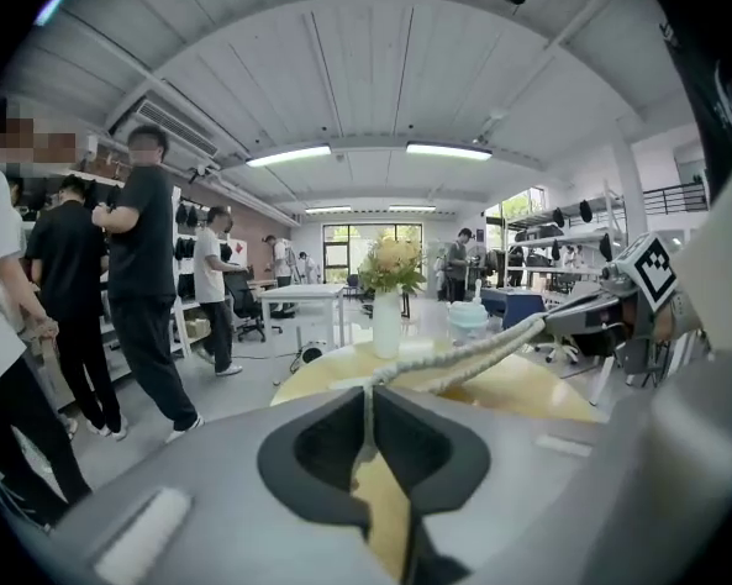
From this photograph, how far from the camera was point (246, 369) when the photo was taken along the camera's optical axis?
169.3cm

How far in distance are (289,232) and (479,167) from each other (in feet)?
16.960

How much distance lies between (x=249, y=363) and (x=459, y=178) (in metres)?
4.941

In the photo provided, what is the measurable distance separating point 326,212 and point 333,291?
4419mm

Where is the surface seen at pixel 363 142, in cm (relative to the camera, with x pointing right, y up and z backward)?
(-4.0, 219.5, -230.2)

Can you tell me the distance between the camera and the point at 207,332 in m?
2.076

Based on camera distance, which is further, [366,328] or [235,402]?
[366,328]

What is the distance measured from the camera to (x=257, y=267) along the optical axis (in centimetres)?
430.0

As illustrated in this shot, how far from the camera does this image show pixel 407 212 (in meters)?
5.079

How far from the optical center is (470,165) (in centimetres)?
285.9

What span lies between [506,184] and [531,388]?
491.2cm

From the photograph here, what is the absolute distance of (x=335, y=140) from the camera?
2301 millimetres

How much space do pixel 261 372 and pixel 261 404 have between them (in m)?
0.506

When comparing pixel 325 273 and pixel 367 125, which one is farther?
pixel 325 273

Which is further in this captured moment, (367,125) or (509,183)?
(509,183)

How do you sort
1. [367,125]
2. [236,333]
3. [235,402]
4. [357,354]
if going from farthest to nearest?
[236,333] > [367,125] > [235,402] > [357,354]

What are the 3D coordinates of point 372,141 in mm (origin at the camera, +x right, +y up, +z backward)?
(86, 2217, -2297)

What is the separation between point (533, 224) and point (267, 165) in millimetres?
5113

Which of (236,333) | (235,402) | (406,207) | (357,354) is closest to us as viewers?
(357,354)

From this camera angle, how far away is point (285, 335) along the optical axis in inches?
106.30

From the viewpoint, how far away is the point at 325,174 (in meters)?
3.481

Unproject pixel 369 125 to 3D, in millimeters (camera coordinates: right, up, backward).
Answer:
(46, 2301, -2060)

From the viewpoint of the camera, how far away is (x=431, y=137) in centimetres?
224.3
